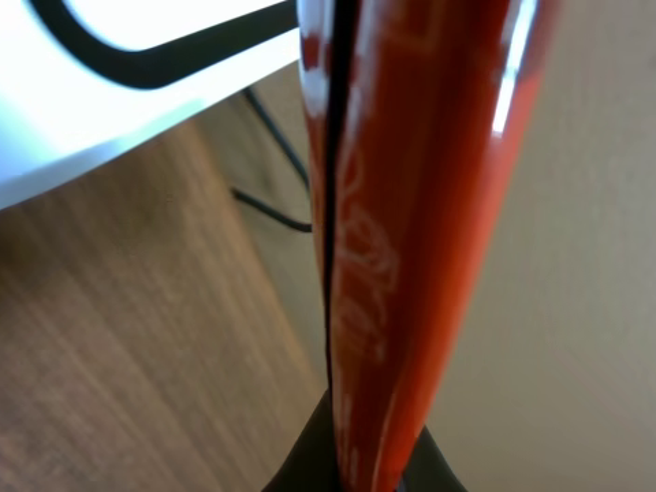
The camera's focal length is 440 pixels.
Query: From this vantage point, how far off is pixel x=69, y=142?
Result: 2.9 inches from the camera.
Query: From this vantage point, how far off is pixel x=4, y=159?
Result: 2.6 inches from the camera.
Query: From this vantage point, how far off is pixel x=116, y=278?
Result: 6.2 inches from the camera.
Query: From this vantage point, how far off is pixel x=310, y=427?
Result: 2.9 inches from the camera.
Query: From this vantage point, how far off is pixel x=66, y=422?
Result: 5.3 inches from the camera.
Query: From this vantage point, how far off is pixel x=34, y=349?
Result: 5.1 inches from the camera.
